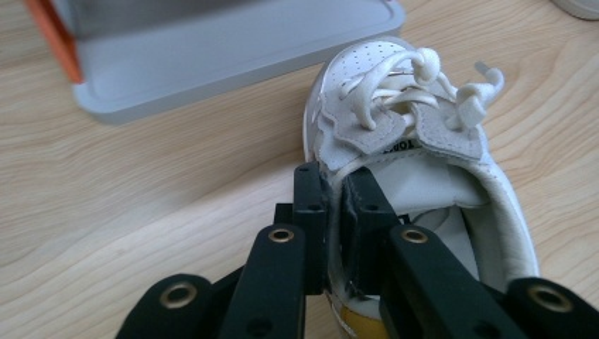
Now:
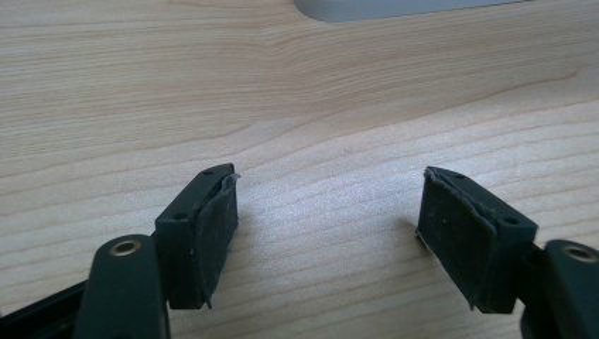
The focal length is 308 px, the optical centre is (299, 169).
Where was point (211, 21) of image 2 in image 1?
[3, 143]
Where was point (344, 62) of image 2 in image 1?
[124, 167]
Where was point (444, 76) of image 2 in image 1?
[206, 165]
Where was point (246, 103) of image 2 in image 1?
[36, 225]
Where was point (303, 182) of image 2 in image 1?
[81, 290]
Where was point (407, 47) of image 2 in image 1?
[180, 140]
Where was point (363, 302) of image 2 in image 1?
out of view
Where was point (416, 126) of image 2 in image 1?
[176, 218]
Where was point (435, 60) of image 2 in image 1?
[201, 149]
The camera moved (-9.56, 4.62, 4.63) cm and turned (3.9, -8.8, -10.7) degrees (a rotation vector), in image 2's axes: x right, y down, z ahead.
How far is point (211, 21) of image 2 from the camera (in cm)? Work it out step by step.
In image 1: (3, 143)
Lens distortion: small
Corrected for the turn = (3, 143) rotated by (-3.9, 8.8, 10.7) degrees = (91, 122)
Shift in x = 91 - 211 = -120 px
Pixels from centre = 91 - 299 = -208 px
Depth = (focal length * move right - pixels from centre * move ahead) / shift = (308 * (-9.56) - (-208) * 4.63) / (-120) = (-2944.48 - (-963.04)) / (-120) = -1981.44 / (-120) = 16.5 cm
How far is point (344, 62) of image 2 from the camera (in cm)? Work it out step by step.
In image 1: (124, 167)
Lens distortion: small
Corrected for the turn = (124, 167) rotated by (-3.9, 8.8, 10.7) degrees = (183, 161)
Shift in x = 183 - 344 = -161 px
Pixels from centre = 183 - 299 = -116 px
Depth = (focal length * move right - pixels from centre * move ahead) / shift = (308 * (-9.56) - (-116) * 4.63) / (-161) = (-2944.48 - (-537.08)) / (-161) = -2407.4 / (-161) = 15.0 cm
